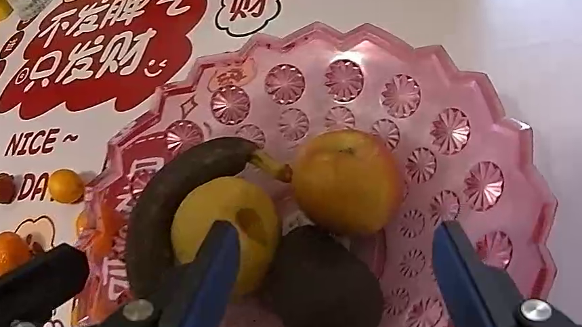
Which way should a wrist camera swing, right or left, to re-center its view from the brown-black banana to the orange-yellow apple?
right
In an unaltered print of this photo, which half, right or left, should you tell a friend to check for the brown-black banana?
left
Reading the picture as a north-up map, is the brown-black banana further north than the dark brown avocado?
yes
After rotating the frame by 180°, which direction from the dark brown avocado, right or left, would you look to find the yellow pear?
right
